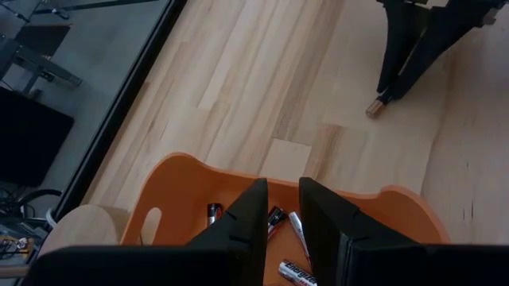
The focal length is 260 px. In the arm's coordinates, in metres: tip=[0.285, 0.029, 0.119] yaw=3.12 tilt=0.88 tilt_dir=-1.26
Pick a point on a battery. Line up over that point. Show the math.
Battery: pixel (294, 274)
Going straight down, the gripper lands at: (324, 231)
Gap right in the picture ≈ -0.024 m
Gap up in the picture ≈ -0.032 m
Picture right, in the arm's axes = (cos(yaw), sin(yaw)) = (cos(3.12), sin(3.12)) = (-1.000, 0.022)
Picture up, in the arm's axes = (-sin(yaw), cos(yaw)) = (-0.022, -1.000)
Move = gap right × picture right + gap up × picture up = -0.024 × (-1.000, 0.022) + (-0.032) × (-0.022, -1.000) = (0.025, 0.031) m
Target = tip + move = (0.285, 0.029) + (0.025, 0.031) = (0.310, 0.060) m
Length of the move = √(0.025² + 0.031²) = 0.040 m
Already lined up (within 0.02 m)? 0.040 ≥ 0.02, so no
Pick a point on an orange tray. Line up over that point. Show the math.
Orange tray: pixel (186, 185)
Going straight down, the gripper lands at: (324, 231)
Gap right in the picture ≈ -0.108 m
Gap up in the picture ≈ 0.040 m
Picture right, in the arm's axes = (cos(yaw), sin(yaw)) = (cos(3.12), sin(3.12)) = (-1.000, 0.022)
Picture up, in the arm's axes = (-sin(yaw), cos(yaw)) = (-0.022, -1.000)
Move = gap right × picture right + gap up × picture up = -0.108 × (-1.000, 0.022) + 0.040 × (-0.022, -1.000) = (0.107, -0.042) m
Target = tip + move = (0.285, 0.029) + (0.107, -0.042) = (0.392, -0.013) m
Length of the move = √(0.107² + (-0.042)²) = 0.115 m
Already lined up (within 0.02 m)? 0.115 ≥ 0.02, so no
